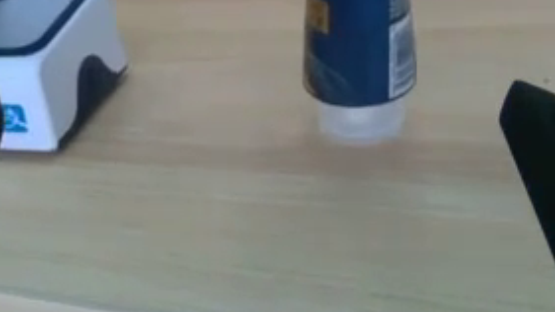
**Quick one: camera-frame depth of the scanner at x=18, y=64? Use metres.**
0.339

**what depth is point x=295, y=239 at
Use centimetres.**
28.9

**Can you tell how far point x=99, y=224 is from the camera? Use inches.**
12.2

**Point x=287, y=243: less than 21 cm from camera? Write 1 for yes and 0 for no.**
0

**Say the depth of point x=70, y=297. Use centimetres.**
27.2

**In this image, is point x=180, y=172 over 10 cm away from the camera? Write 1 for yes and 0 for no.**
1

